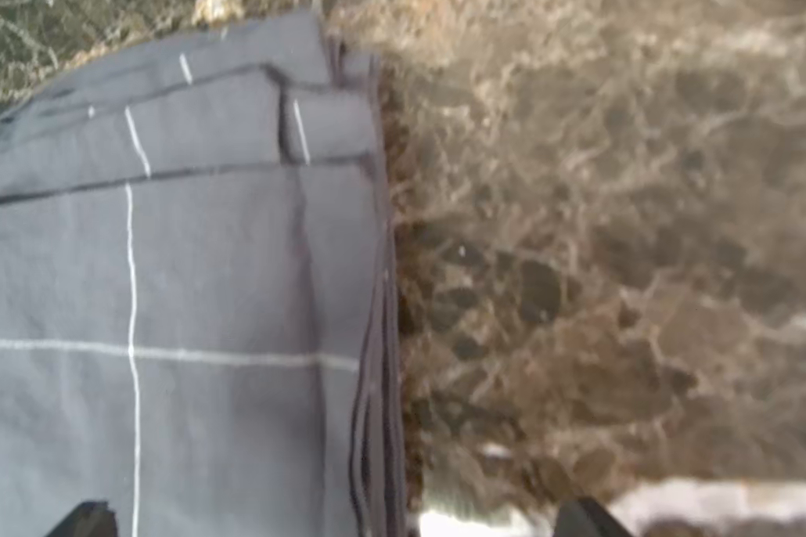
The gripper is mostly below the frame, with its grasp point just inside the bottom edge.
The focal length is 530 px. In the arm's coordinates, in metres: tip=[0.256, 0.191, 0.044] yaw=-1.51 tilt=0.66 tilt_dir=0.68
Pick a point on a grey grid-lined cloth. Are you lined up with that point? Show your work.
Grey grid-lined cloth: at (86, 292)
Spot straight below the gripper: (382, 477)
Error right in the picture ~ -0.084 m
Error up in the picture ~ 0.038 m
Picture right, in the arm's axes = (cos(yaw), sin(yaw)) = (cos(-1.51), sin(-1.51)) = (0.061, -0.998)
Picture up, in the arm's axes = (-sin(yaw), cos(yaw)) = (0.998, 0.061)
Move = error right * picture right + error up * picture up = -0.084 * (0.061, -0.998) + 0.038 * (0.998, 0.061) = (0.033, 0.086) m
Target = tip + move = (0.256, 0.191) + (0.033, 0.086) = (0.289, 0.277) m
Distance to move = sqrt(0.033**2 + 0.086**2) = 0.092 m
Lined up (within 0.02 m)? 0.092 >= 0.02, so no
